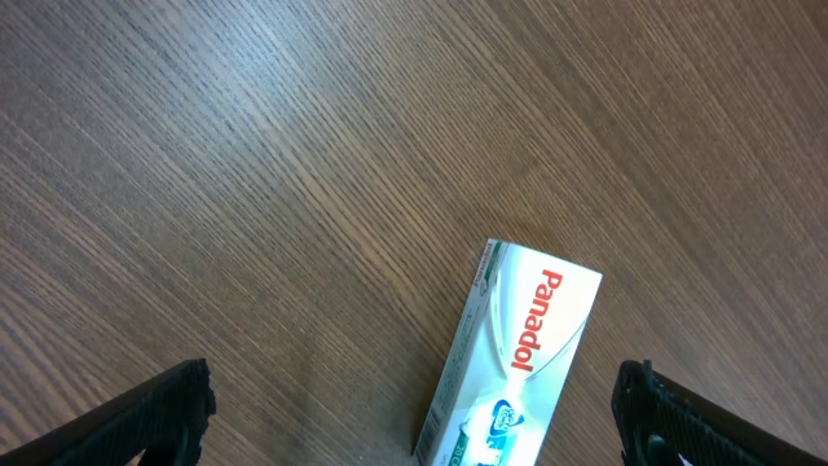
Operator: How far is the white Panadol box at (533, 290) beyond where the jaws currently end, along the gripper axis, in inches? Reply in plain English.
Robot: For the fingertips to be even with the white Panadol box at (533, 290), the arm must advance 3.5 in.
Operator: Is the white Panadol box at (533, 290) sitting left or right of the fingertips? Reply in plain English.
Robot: The white Panadol box at (533, 290) lies to the gripper's right.
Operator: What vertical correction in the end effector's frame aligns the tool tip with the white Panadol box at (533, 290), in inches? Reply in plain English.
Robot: The TCP, moving up or down in the end effector's frame to center on the white Panadol box at (533, 290), needs to go 1.4 in down.
